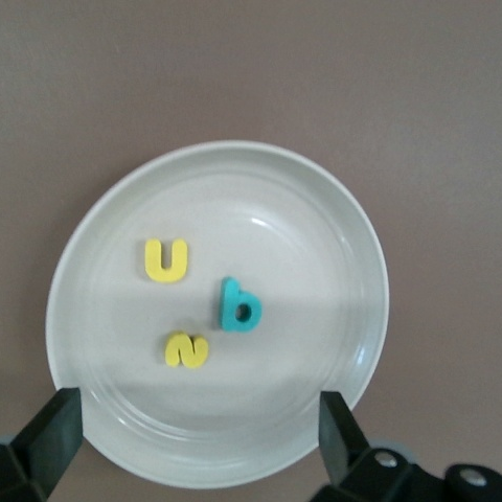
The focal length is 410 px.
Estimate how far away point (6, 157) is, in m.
0.205
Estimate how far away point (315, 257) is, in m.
0.252
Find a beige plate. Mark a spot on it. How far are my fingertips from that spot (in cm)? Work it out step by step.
Where the fingertips would meet: at (204, 400), depth: about 16.4 cm
Beige plate: at (312, 209), depth: about 24.4 cm
Ahead = object depth - fingertip depth = 24.4 - 16.4 = 8.0 cm
Right of the fingertips: about 6.0 cm
Down from the fingertips: about -8.6 cm
Straight-line distance = sqrt(ahead^2 + right^2 + down^2) = sqrt(8.0^2 + 6.0^2 + (-8.6)^2) = 13.2 cm
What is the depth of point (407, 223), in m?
0.277
